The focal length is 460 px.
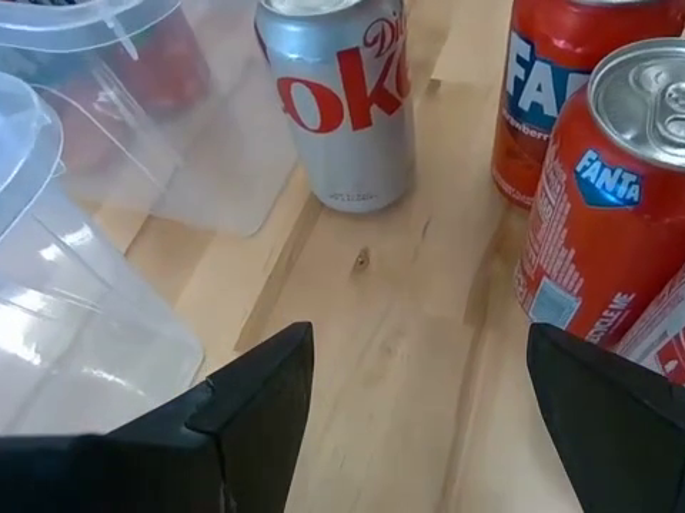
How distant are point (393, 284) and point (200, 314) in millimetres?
103

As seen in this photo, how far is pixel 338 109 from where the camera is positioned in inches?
7.95

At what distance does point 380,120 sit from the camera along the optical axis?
212 millimetres

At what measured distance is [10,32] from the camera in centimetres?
14.6

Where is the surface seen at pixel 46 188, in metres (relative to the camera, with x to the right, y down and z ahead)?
(-0.083, -0.019, 0.136)

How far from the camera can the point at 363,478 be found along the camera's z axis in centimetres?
19.5

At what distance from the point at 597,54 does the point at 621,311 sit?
0.096 meters

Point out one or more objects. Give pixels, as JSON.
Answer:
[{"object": "clear bin", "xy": [20, 214]}]

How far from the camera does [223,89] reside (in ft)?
0.742

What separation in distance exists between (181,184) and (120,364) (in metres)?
0.095

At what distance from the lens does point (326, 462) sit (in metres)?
0.201

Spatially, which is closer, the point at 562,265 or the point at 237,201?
the point at 562,265

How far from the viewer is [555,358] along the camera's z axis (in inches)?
3.50

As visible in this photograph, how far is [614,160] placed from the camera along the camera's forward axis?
12.3 centimetres

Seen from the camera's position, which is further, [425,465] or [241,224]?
[241,224]

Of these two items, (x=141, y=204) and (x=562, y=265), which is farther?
(x=141, y=204)

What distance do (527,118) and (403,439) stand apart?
0.154 m

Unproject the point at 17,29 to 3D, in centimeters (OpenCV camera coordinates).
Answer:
(-9.5, -6.7, 14.4)
